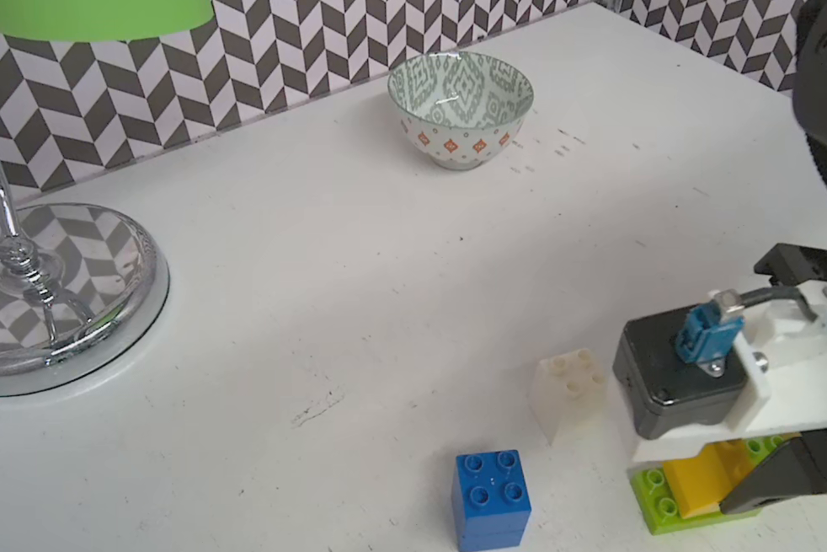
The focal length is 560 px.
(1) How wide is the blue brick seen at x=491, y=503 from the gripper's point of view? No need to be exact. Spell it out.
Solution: three centimetres
